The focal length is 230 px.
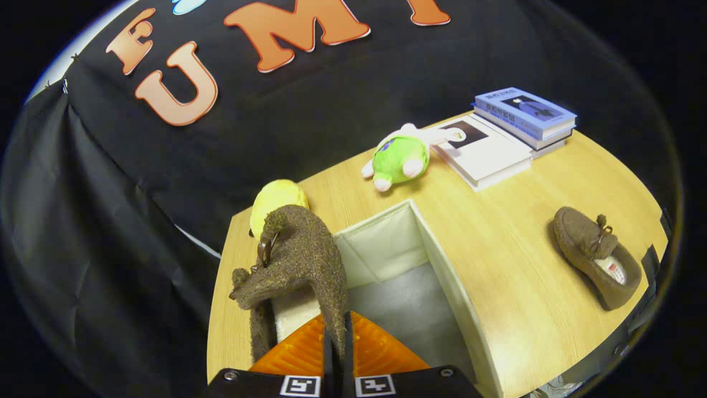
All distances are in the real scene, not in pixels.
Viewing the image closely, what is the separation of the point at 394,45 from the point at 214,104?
60.5 cm

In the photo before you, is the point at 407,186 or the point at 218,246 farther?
the point at 218,246

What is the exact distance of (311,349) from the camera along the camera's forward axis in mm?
89

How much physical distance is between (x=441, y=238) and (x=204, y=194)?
2.917 ft

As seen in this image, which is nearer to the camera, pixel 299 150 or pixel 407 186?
pixel 407 186

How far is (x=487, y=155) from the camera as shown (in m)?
0.45

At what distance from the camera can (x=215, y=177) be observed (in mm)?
790

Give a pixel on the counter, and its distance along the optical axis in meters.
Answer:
(520, 306), 0.234 meters

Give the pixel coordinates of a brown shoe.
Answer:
(581, 237)

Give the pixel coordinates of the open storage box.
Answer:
[447, 270]

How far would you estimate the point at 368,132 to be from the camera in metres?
0.78

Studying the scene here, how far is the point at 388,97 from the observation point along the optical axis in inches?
27.57

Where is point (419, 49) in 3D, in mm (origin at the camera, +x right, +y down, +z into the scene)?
(221, -558, 587)

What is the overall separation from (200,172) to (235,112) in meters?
0.31

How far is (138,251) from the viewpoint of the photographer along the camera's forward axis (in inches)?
23.10

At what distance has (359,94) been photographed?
68.1cm

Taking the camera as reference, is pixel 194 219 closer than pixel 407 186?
No

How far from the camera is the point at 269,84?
0.61 metres

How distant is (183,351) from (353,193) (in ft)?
2.95

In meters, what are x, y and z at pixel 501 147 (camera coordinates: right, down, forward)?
(0.342, -0.143, 0.455)
